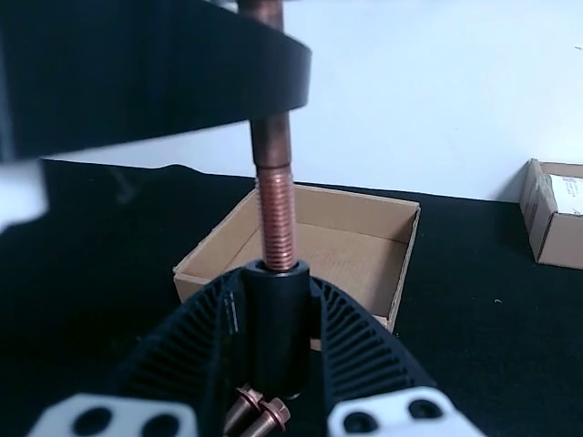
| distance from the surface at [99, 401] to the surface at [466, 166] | 0.428 m |
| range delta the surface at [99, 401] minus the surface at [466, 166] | -0.357 m |
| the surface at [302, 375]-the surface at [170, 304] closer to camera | the surface at [302, 375] |
